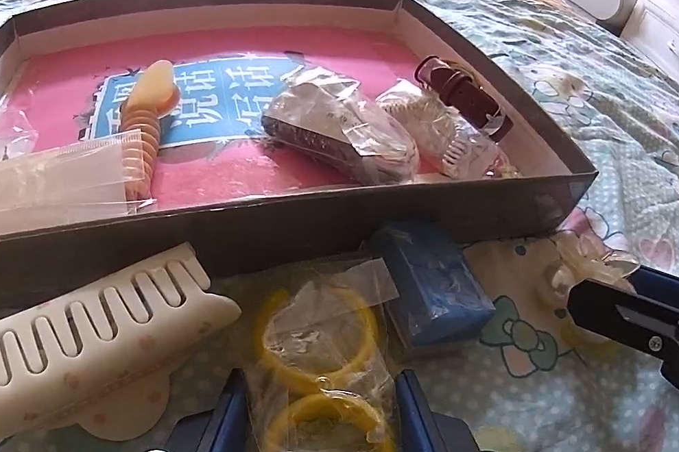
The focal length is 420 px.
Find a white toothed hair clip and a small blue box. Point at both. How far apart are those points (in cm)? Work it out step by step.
White toothed hair clip: pixel (94, 346), depth ≈ 8.8 cm
Small blue box: pixel (433, 291), depth ≈ 12.4 cm
Offset across the image ≈ 8.7 cm
Depth offset = 12.4 - 8.8 = 3.6 cm
Straight-line distance = √(offset across the image² + depth offset²) = √(8.7² + 3.6²) = 9.4 cm
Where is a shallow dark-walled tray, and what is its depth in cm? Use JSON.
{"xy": [211, 236], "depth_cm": 12.0}
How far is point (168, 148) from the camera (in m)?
0.173
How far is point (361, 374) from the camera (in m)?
0.115
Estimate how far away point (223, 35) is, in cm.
25.2
